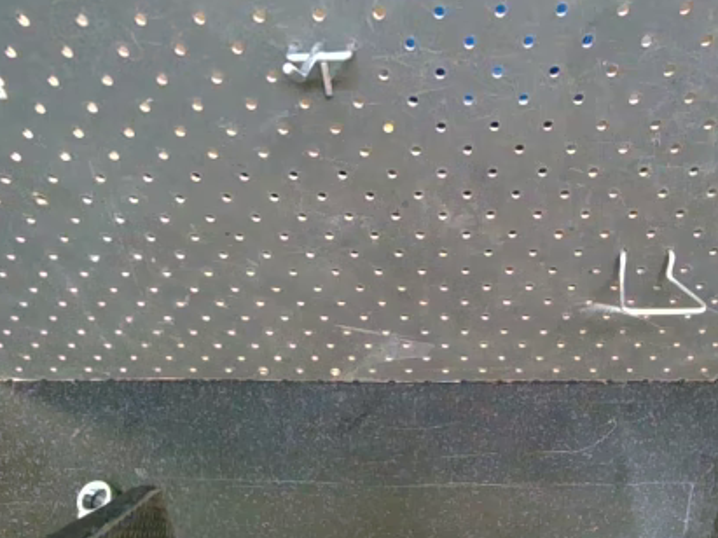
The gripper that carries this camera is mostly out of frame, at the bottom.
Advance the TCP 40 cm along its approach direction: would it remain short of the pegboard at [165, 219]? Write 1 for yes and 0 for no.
0
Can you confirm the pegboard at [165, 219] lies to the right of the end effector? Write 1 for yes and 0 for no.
0
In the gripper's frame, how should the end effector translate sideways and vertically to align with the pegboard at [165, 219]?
left 16.4 cm, down 2.2 cm
